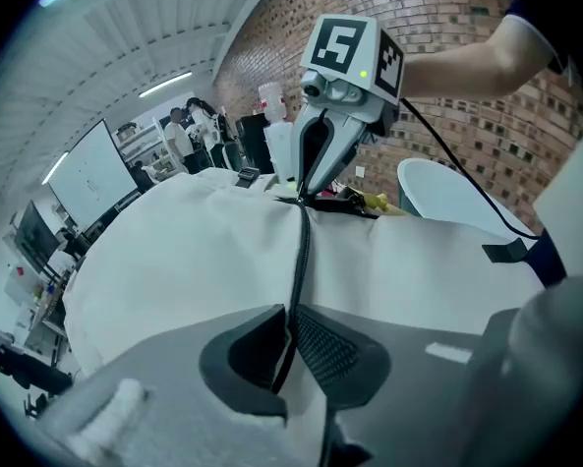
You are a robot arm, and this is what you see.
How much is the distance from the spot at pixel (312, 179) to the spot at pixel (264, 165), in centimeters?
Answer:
220.3 cm
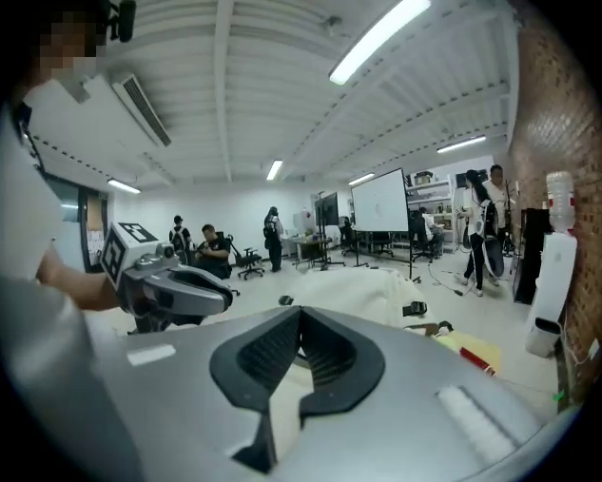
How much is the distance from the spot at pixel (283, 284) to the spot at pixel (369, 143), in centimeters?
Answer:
378.8 cm
